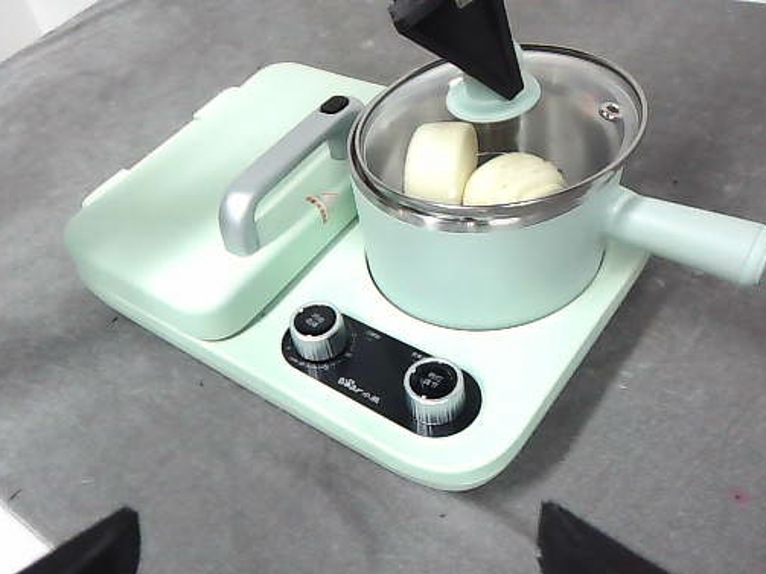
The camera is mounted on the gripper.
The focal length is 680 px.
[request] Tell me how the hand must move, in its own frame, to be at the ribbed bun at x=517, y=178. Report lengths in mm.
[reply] Right 101 mm; up 28 mm; forward 297 mm.
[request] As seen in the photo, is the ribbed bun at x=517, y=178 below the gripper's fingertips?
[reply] No.
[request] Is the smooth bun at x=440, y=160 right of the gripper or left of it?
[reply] Right.
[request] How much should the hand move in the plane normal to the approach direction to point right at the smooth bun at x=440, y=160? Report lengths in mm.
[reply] Right 62 mm; up 36 mm.
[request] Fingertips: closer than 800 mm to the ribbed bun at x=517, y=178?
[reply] Yes.
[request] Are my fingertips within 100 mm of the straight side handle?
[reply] No.
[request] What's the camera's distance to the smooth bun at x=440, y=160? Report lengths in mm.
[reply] 413 mm.
